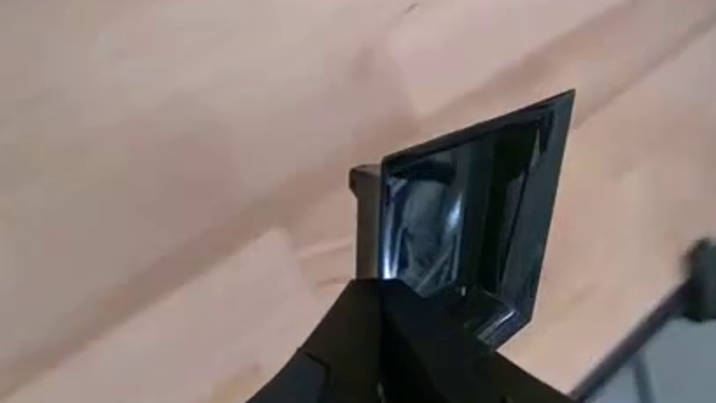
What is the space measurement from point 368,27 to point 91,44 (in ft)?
0.35

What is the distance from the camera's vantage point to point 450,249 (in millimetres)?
124

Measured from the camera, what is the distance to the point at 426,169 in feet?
0.38

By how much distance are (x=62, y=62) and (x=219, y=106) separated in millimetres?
53

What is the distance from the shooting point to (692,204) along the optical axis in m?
0.38

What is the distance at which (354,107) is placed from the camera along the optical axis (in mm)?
232

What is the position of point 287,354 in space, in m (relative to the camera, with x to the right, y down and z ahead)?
(-0.029, 0.064, 0.233)

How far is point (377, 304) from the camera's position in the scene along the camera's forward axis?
92mm

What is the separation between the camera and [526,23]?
0.28m

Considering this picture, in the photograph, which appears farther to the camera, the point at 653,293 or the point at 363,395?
the point at 653,293

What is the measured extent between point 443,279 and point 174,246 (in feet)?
0.38

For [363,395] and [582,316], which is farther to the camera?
[582,316]

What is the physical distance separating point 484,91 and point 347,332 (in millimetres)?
213

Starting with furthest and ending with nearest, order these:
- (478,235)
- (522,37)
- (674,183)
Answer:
1. (674,183)
2. (522,37)
3. (478,235)

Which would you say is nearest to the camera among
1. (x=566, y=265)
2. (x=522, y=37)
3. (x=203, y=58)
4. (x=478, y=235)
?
(x=478, y=235)

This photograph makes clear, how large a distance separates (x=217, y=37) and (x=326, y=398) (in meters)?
0.16

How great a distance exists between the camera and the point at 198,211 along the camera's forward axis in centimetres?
20.3

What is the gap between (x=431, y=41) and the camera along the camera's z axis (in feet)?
0.82

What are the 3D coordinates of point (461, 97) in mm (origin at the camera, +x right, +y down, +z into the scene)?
(47, -48, 265)

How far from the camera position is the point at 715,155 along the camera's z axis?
0.39 metres

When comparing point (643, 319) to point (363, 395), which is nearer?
point (363, 395)

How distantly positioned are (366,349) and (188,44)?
15.1 centimetres

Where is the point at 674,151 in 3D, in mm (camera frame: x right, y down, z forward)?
(198, -31, 364)
